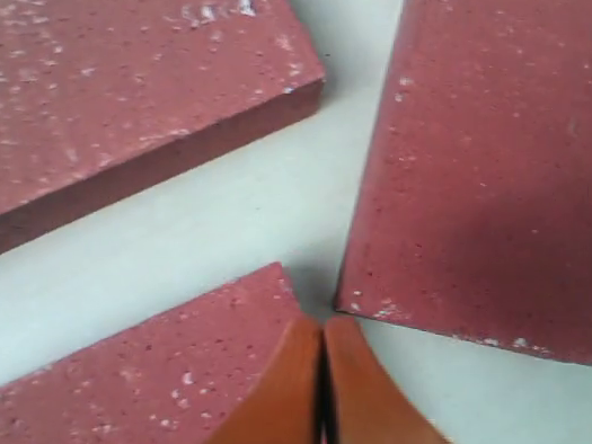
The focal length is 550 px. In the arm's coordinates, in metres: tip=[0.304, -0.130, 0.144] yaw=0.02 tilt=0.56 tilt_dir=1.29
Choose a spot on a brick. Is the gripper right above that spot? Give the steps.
Brick: pixel (492, 232)
Where the gripper would land: (272, 337)
Gap right in the picture ≈ 0.094 m
Gap up in the picture ≈ 0.045 m
Picture right, in the arm's axes = (cos(yaw), sin(yaw)) = (cos(0.02), sin(0.02)) = (1.000, 0.020)
Picture up, in the arm's axes = (-sin(yaw), cos(yaw)) = (-0.020, 1.000)
Move = gap right × picture right + gap up × picture up = 0.094 × (1.000, 0.020) + 0.045 × (-0.020, 1.000) = (0.093, 0.047) m
Goal = tip + move = (0.304, -0.130) + (0.093, 0.047) = (0.397, -0.083) m
Distance to move = √(0.093² + 0.047²) = 0.104 m
Lined up (within 0.02 m)? 0.104 ≥ 0.02, so no
